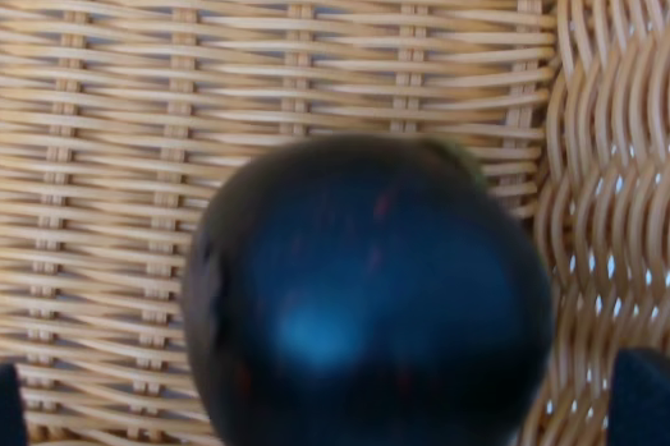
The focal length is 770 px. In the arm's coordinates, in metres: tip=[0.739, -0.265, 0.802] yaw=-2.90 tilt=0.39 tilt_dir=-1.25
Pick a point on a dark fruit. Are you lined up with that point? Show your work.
Dark fruit: pixel (370, 312)
Going straight down, the gripper lands at: (320, 397)
Offset right in the picture ≈ 0.007 m
Offset up in the picture ≈ 0.015 m
Picture right, in the arm's axes = (cos(yaw), sin(yaw)) = (cos(-2.90), sin(-2.90)) = (-0.971, -0.239)
Picture up, in the arm's axes = (-sin(yaw), cos(yaw)) = (0.239, -0.971)
Move = offset right * picture right + offset up * picture up = 0.007 * (-0.971, -0.239) + 0.015 * (0.239, -0.971) = (-0.003, -0.016) m
Target = tip + move = (0.739, -0.265) + (-0.003, -0.016) = (0.736, -0.281) m
Distance to move = sqrt((-0.003)^2 + (-0.016)^2) = 0.016 m
Lined up (within 0.02 m)? 0.016 < 0.02, so yes
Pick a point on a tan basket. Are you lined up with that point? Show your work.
Tan basket: pixel (96, 47)
Going straight down, the gripper lands at: (320, 397)
Offset right in the picture ≈ -0.052 m
Offset up in the picture ≈ 0.066 m
Picture right, in the arm's axes = (cos(yaw), sin(yaw)) = (cos(-2.90), sin(-2.90)) = (-0.971, -0.239)
Picture up, in the arm's axes = (-sin(yaw), cos(yaw)) = (0.239, -0.971)
Move = offset right * picture right + offset up * picture up = -0.052 * (-0.971, -0.239) + 0.066 * (0.239, -0.971) = (0.066, -0.052) m
Target = tip + move = (0.739, -0.265) + (0.066, -0.052) = (0.805, -0.317) m
Distance to move = sqrt(0.066^2 + (-0.052)^2) = 0.084 m
Lined up (within 0.02 m)? 0.084 >= 0.02, so no
